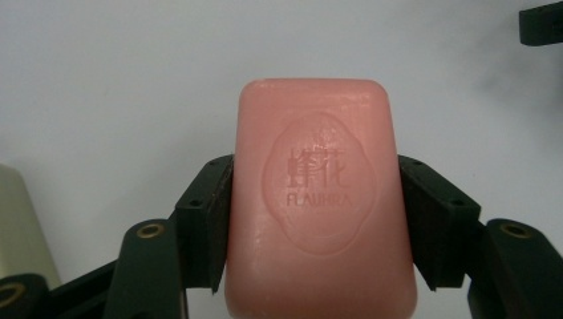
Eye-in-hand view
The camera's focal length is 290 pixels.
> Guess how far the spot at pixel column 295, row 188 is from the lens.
7cm
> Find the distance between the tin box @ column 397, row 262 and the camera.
I'd need a view that shows the tin box, and this one doesn't.
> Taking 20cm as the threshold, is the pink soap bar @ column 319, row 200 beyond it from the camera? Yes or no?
no
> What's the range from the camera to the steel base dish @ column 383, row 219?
I can't tell, because I don't see any steel base dish.
